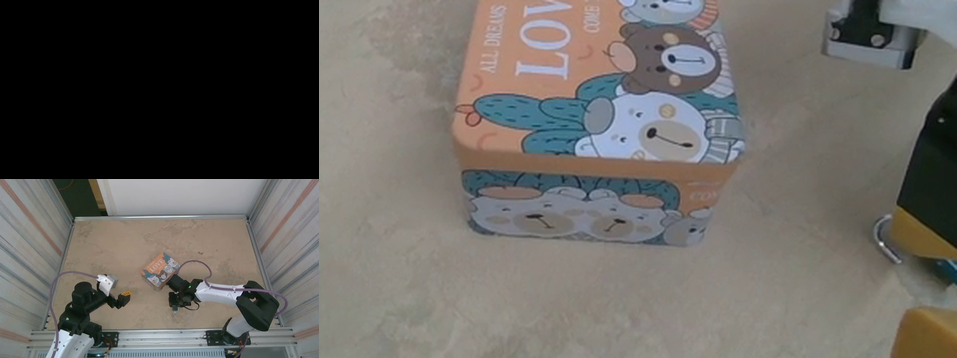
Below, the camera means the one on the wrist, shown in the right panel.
Question: At what distance from the camera does the orange box at pixel (595,55) appear? Measure in centimetres. A rough figure will do. Say it as you would aloud.
Answer: Thirty centimetres.

